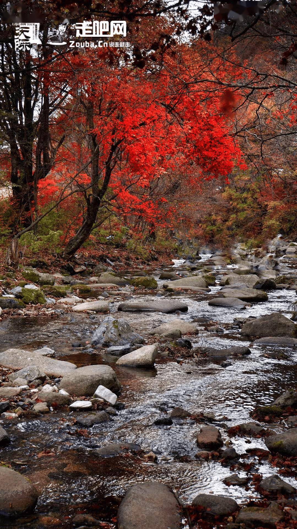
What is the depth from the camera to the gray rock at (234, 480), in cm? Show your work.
Edges: (222, 480), (249, 479)
Actual size parallel to the image plane ≈ 20.8 cm
Apparent size = sqrt((249 - 222)^2 + (480 - 479)^2) = 27 px
Focal length ≈ 400 px
Distance from the camera = focal length * actual size / apparent size = 400 * 20.8 / 27 = 308.1 cm
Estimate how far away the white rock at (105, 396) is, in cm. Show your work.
Edges: (95, 390), (116, 401)
Actual size parallel to the image plane ≈ 28.0 cm
Apparent size = sqrt((116 - 95)^2 + (401 - 390)^2) = 24 px
Distance from the camera = focal length * actual size / apparent size = 400 * 28.0 / 24 = 466.7 cm
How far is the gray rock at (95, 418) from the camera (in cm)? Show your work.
Edges: (77, 423), (109, 415)
Actual size parallel to the image plane ≈ 33.8 cm
Apparent size = sqrt((109 - 77)^2 + (423 - 415)^2) = 33 px
Distance from the camera = focal length * actual size / apparent size = 400 * 33.8 / 33 = 409.7 cm
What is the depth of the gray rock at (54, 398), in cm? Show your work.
Edges: (37, 399), (71, 399)
Actual size parallel to the image plane ≈ 38.6 cm
Apparent size = 71 - 37 = 34 px
Distance from the camera = focal length * actual size / apparent size = 400 * 38.6 / 34 = 454.1 cm
